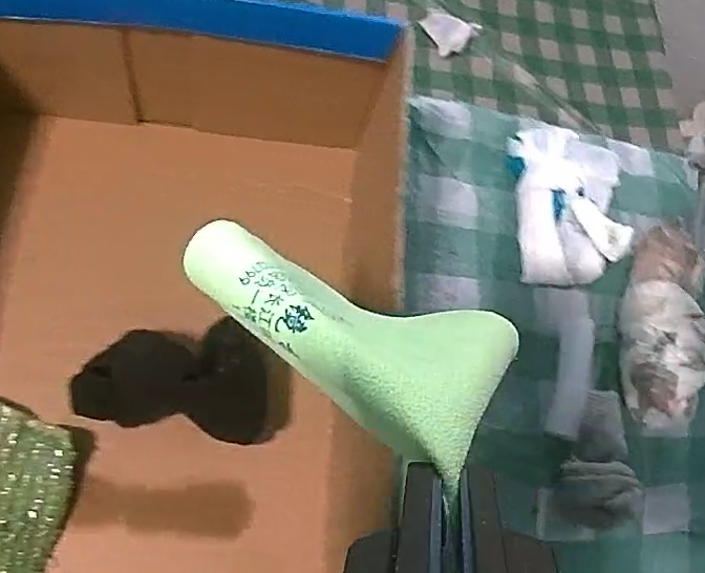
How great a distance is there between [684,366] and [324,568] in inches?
8.48

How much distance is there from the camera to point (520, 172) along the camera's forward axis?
0.372 metres

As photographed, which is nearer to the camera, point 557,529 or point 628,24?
point 557,529

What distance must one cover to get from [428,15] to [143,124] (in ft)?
1.956

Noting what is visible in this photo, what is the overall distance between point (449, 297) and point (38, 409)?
0.736 feet

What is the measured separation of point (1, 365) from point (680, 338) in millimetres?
357

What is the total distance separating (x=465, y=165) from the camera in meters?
0.375

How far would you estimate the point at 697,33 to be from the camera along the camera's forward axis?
0.977 m

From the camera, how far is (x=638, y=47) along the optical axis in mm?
880

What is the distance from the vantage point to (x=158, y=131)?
1.133ft

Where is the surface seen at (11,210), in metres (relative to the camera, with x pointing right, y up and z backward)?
(-0.188, 0.042, -0.316)

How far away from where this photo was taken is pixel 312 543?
0.960ft

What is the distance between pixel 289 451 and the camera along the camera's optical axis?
0.305 meters

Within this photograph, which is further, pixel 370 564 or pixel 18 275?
pixel 18 275

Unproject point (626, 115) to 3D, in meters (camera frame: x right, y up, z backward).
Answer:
(0.389, 0.251, -0.845)

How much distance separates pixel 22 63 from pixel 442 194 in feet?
0.806

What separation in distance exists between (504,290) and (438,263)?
0.134ft

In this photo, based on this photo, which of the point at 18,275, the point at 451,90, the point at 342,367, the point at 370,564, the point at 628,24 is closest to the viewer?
the point at 370,564

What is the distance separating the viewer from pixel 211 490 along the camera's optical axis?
0.292 m

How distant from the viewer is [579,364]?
33.7 centimetres

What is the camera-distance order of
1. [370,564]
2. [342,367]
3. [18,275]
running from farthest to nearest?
[18,275], [342,367], [370,564]

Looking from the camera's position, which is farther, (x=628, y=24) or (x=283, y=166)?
(x=628, y=24)

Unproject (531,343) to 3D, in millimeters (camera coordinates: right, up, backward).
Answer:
(99, -32, -347)
